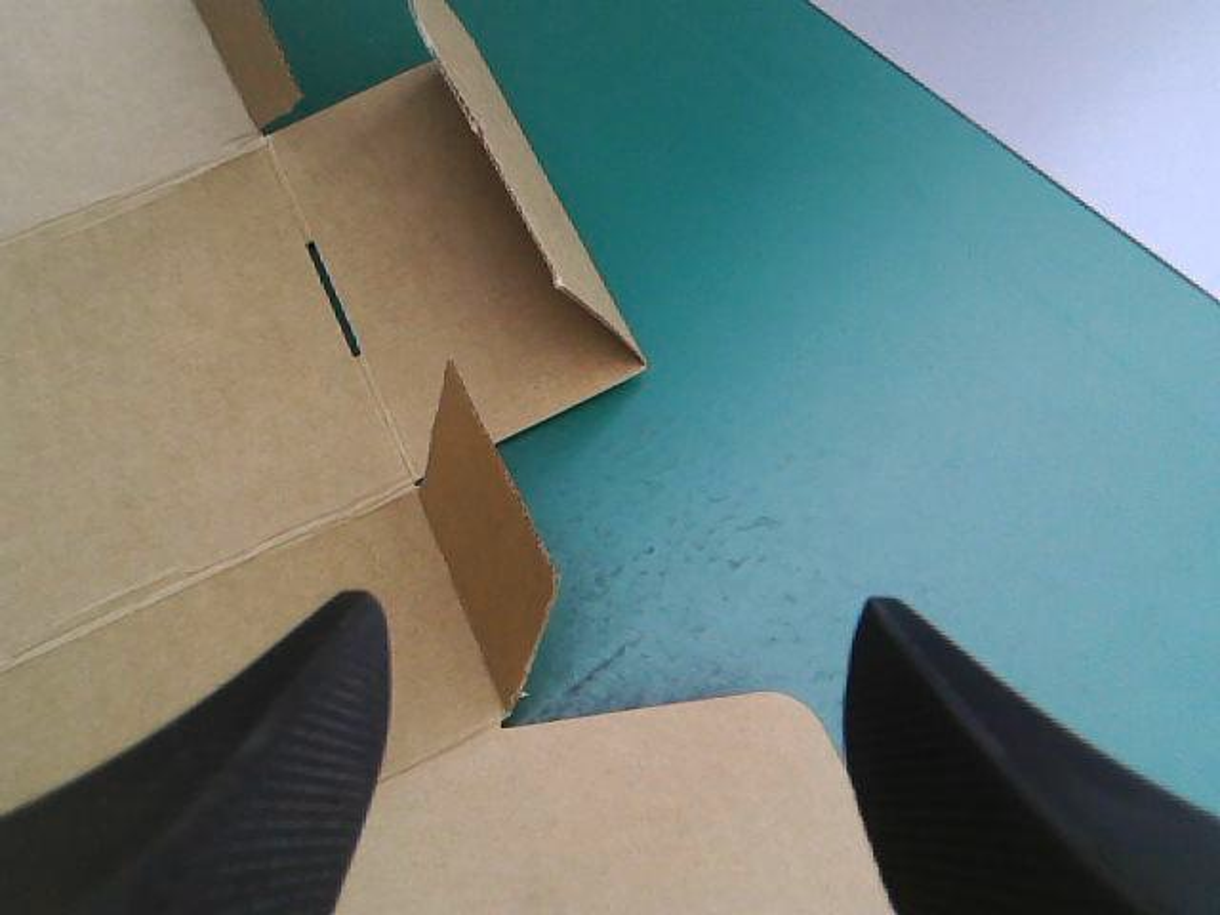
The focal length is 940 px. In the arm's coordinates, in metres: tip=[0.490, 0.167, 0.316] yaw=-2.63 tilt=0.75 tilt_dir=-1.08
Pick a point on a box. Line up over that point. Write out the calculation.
Box: at (277, 342)
Spot straight below the gripper: (592, 747)
Offset right in the picture ≈ -0.136 m
Offset up in the picture ≈ 0.159 m
Picture right, in the arm's axes = (cos(yaw), sin(yaw)) = (cos(-2.63), sin(-2.63)) = (-0.872, -0.490)
Picture up, in the arm's axes = (-sin(yaw), cos(yaw)) = (0.490, -0.872)
Move = offset right × picture right + offset up × picture up = -0.136 × (-0.872, -0.490) + 0.159 × (0.490, -0.872) = (0.197, -0.072) m
New position = tip + move = (0.490, 0.167) + (0.197, -0.072) = (0.687, 0.095) m
Distance to move = √(0.197² + (-0.072)²) = 0.210 m
Lined up before moving (within 0.02 m)? 0.210 ≥ 0.02, so no
